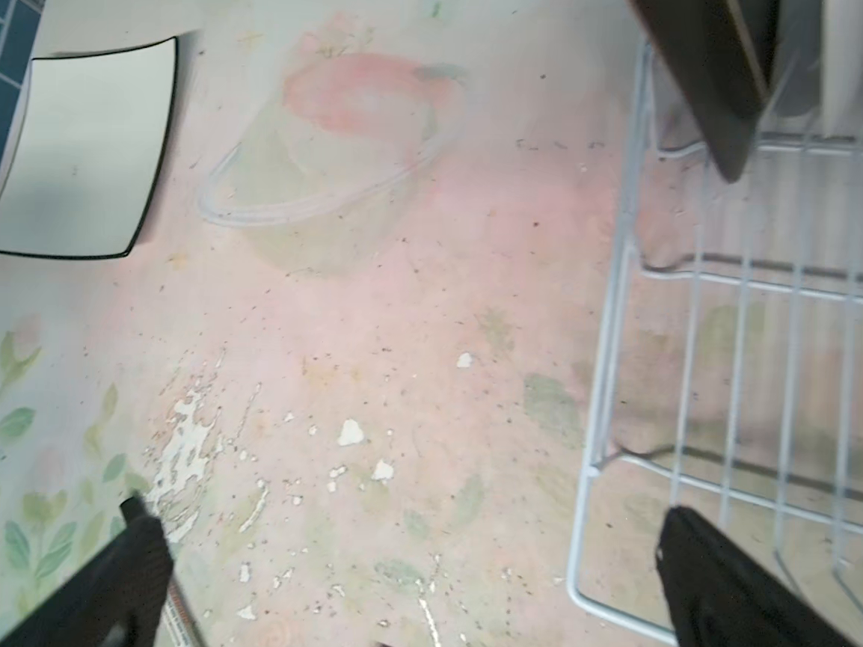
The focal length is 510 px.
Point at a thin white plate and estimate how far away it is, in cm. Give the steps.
Location: (77, 193)
Opposite edges: (55, 257), (114, 52)
Size in the image = √((114 - 55)² + (257 - 52)²) = 213 px
Real size ≈ 22.5 cm
Distance from the camera = focal length × real size / size in the image = 510 × 22.5 / 213 = 53.9 cm
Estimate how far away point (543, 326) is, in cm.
35.6
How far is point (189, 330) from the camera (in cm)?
45.3
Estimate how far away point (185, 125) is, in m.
0.515
